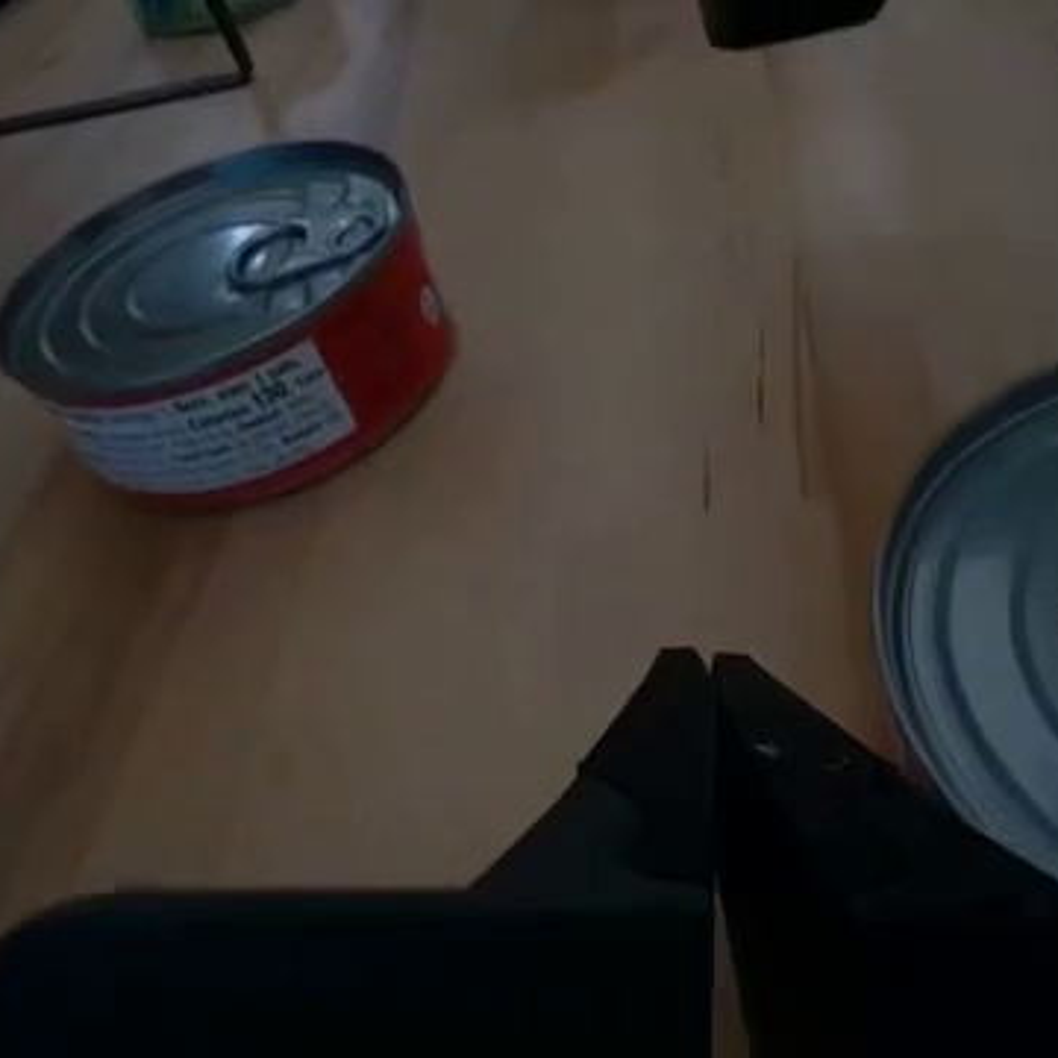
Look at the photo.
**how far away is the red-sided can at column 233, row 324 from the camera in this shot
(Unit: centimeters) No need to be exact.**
Roughly 17 cm

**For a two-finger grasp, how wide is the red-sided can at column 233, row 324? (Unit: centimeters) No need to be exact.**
Roughly 7 cm

